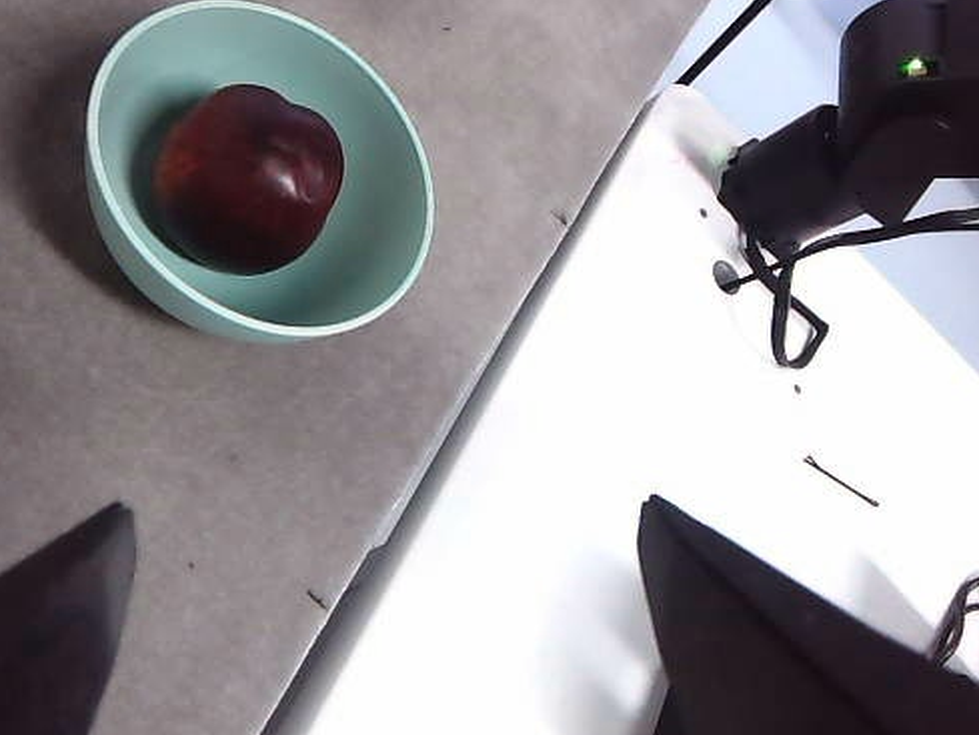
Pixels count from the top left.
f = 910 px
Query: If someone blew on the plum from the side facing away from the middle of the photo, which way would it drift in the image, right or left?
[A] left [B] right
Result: [B]
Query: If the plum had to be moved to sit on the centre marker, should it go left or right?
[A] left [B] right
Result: [B]
